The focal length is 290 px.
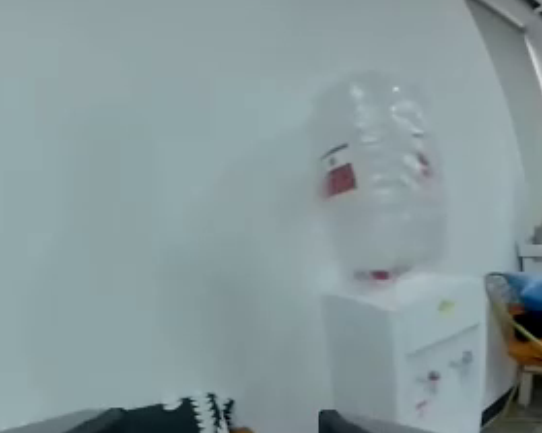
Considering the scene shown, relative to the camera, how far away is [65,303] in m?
0.557

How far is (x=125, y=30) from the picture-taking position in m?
0.713

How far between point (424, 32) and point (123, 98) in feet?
4.239

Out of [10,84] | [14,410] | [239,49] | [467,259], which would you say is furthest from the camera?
[467,259]

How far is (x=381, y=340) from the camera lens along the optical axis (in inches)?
22.67

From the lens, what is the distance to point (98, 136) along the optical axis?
648mm

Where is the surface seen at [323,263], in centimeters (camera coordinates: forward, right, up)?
(82.5, 14.8, -12.8)

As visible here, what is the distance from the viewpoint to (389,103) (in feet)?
2.210

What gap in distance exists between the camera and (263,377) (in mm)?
709

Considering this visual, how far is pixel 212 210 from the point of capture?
0.728 m

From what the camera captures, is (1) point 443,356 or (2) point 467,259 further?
(2) point 467,259

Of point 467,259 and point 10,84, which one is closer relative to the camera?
point 10,84

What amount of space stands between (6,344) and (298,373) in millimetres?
765

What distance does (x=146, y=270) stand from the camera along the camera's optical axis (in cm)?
64.4

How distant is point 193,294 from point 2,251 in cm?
47.8

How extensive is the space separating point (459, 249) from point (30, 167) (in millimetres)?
1403

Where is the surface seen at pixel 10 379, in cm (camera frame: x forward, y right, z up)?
(46.8, -61.4, -37.1)

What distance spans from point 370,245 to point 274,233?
24.2cm

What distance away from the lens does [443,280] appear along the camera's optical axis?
2.107 ft

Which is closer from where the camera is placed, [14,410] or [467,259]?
[14,410]

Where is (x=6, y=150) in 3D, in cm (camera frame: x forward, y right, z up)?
(55.5, -62.7, 18.9)

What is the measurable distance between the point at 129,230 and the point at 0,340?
1.384 ft

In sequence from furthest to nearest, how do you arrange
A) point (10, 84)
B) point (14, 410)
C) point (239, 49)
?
point (239, 49)
point (10, 84)
point (14, 410)
